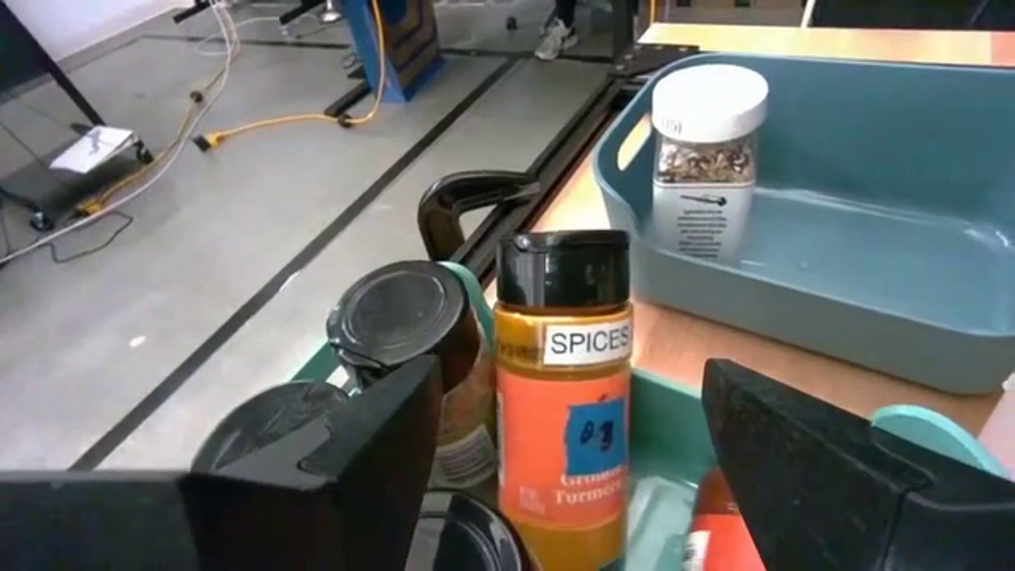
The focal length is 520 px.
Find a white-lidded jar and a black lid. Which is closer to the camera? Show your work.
White-lidded jar: at (709, 143), depth ~ 21.2 cm
Black lid: at (565, 272), depth ~ 15.8 cm
Compare the depths: 15.8 < 21.2
Closer to the camera: black lid
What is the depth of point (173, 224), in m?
2.066
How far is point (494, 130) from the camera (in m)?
2.143
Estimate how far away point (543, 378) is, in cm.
16.0
